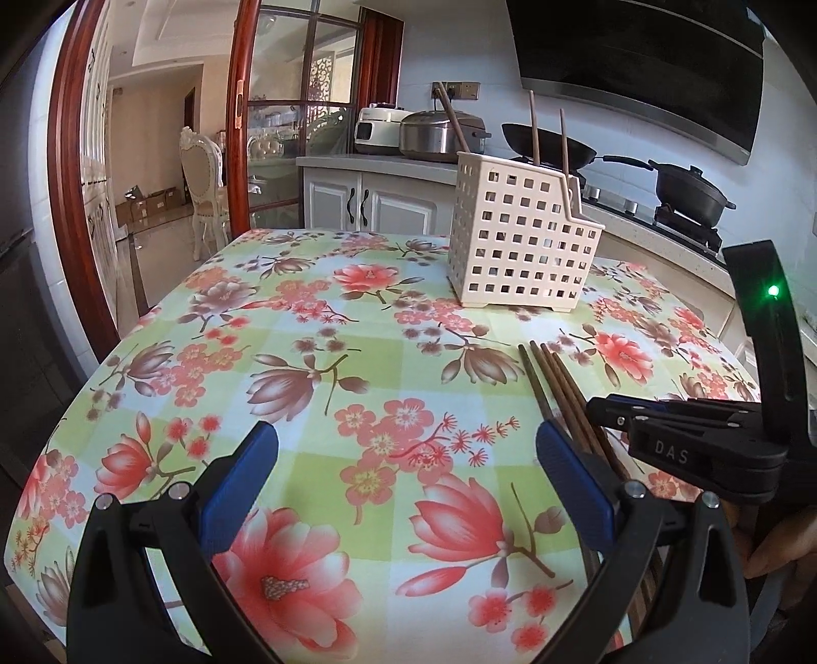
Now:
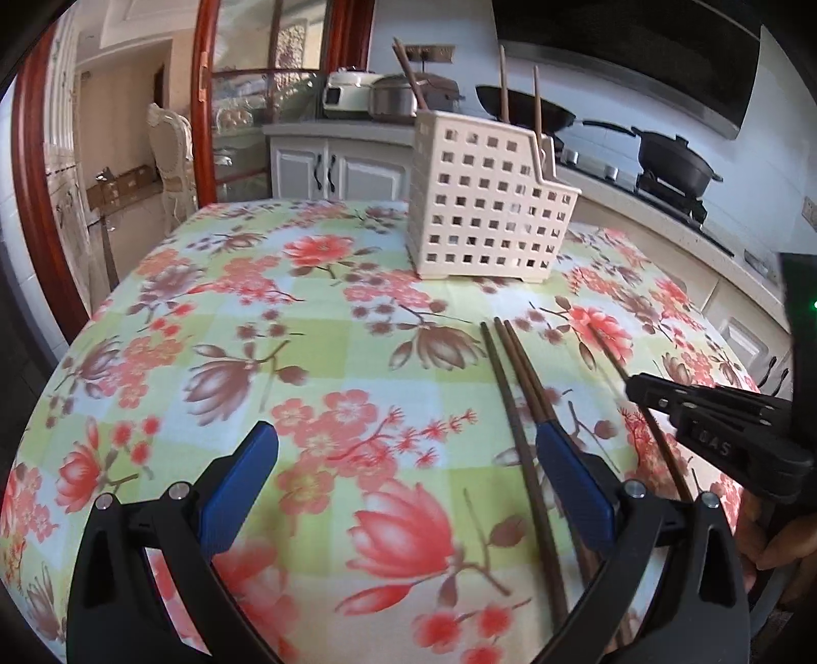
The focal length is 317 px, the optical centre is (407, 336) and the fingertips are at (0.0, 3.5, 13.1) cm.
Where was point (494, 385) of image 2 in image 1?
[532, 398]
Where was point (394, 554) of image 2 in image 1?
[451, 540]
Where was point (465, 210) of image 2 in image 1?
[505, 245]
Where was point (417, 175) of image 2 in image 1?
[461, 212]
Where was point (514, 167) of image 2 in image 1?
[547, 205]
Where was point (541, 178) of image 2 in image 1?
[570, 216]
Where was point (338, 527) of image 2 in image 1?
[400, 516]
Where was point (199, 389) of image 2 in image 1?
[261, 393]
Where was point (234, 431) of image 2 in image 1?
[297, 431]
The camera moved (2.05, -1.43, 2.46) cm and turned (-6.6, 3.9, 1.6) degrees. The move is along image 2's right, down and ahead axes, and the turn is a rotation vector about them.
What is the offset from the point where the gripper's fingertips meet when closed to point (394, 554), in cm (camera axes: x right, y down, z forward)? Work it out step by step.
Same point in image 1: (451, 540)
Lens distortion: too large to triangulate
Depth by eye ≈ 11.5 cm
Right of the camera ≈ -0.6 cm
Down from the camera ≈ 9.7 cm
From the fingertips = (right, down, depth) - fingertips = (-0.6, 9.7, 11.5) - (0.0, 3.5, 13.1) = (-0.6, 6.2, -1.6) cm
Between the fingers? no
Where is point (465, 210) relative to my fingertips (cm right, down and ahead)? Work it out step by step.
Same point in image 1: (505, 245)
Lens distortion: too large to triangulate
Depth by eye ≈ 24.0 cm
Right of the camera ≈ 4.8 cm
Down from the camera ≈ -10.2 cm
From the fingertips = (right, down, depth) - fingertips = (4.8, -10.2, 24.0) - (0.0, 3.5, 13.1) = (4.8, -13.7, 10.9) cm
Between the fingers? no
